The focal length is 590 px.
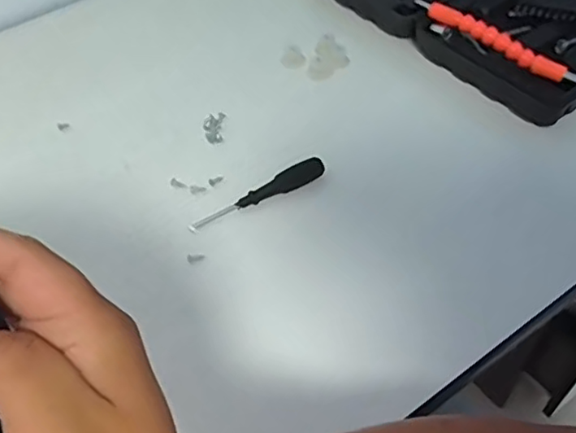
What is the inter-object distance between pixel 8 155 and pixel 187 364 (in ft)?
0.886

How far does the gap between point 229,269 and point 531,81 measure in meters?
0.319

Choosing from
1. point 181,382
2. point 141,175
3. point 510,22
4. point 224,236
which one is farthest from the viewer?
point 510,22

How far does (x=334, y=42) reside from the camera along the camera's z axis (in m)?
0.600

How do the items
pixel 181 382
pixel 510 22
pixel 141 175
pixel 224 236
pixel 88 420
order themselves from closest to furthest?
pixel 88 420 < pixel 181 382 < pixel 224 236 < pixel 141 175 < pixel 510 22

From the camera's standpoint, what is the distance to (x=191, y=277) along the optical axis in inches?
17.20

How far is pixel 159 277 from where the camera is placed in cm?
43.8

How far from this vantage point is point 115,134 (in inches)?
21.49

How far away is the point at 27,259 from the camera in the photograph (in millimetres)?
182

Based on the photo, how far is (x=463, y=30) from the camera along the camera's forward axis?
0.559 metres

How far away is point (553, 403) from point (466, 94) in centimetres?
69.3

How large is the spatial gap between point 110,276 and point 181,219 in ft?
0.237

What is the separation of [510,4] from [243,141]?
1.037 ft

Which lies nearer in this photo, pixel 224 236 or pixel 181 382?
pixel 181 382

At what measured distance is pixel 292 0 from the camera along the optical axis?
2.149 ft

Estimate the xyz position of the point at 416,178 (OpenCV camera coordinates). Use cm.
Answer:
(14.3, -4.2, 65.8)

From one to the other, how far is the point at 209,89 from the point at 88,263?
223 millimetres

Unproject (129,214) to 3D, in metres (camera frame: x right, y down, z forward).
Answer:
(-0.129, -0.002, 0.478)

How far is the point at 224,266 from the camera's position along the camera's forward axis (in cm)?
44.2

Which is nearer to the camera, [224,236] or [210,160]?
[224,236]

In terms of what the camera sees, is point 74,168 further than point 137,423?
Yes

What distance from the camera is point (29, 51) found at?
0.650m

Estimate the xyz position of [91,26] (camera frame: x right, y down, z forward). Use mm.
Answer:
(-224, -216, 673)
